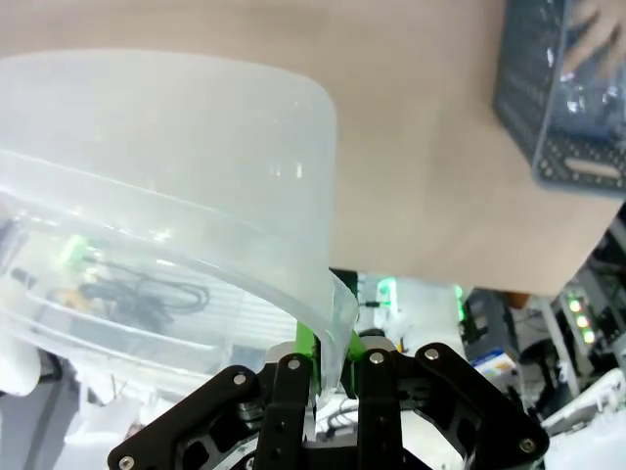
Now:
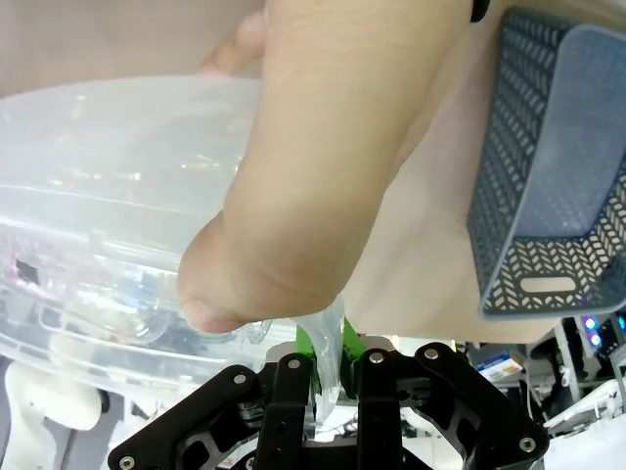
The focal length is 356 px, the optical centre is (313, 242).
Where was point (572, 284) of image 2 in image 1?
[616, 173]
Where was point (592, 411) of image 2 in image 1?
[593, 406]
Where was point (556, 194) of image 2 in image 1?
[582, 77]
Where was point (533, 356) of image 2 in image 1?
[522, 361]
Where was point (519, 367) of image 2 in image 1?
[512, 364]
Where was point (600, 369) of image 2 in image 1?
[593, 370]
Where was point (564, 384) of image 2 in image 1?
[562, 380]
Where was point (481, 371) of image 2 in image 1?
[477, 369]
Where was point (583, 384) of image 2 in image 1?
[581, 380]
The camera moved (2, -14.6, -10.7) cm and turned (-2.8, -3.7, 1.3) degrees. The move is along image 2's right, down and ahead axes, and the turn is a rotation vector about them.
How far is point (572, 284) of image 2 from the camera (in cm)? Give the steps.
Same point in image 1: (616, 173)
Lens distortion: too large to triangulate
Depth ≈ 35.5 cm
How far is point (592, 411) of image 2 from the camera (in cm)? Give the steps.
Same point in image 1: (593, 406)
Lens distortion: too large to triangulate
Depth ≈ 115.0 cm
